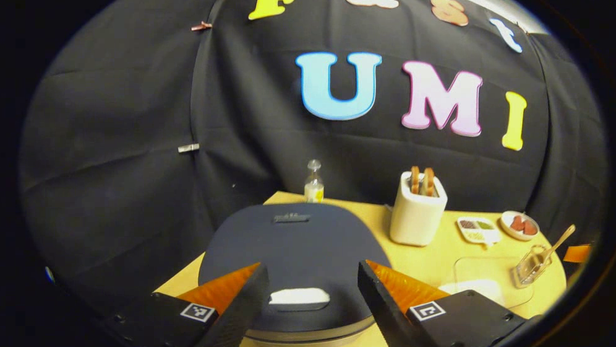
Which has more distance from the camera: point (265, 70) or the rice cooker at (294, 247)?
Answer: Point (265, 70).
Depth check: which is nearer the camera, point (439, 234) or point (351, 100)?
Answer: Point (439, 234).
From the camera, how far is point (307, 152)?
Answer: 76.6 cm.
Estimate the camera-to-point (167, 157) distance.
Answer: 68.5 cm.
